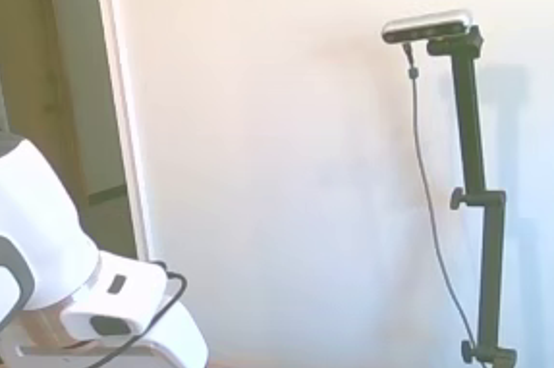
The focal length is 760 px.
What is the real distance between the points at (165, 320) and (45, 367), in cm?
14.9
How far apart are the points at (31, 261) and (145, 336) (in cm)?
11.1
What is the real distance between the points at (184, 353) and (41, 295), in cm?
12.7
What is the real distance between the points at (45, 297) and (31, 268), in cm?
3.4
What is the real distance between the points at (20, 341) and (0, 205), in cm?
18.5
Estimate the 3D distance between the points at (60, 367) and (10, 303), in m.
0.160
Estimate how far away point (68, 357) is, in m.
0.681
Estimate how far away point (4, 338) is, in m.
0.691
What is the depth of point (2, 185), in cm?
54.4
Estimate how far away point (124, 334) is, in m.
0.608
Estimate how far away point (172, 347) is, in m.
0.618
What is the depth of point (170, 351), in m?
0.621
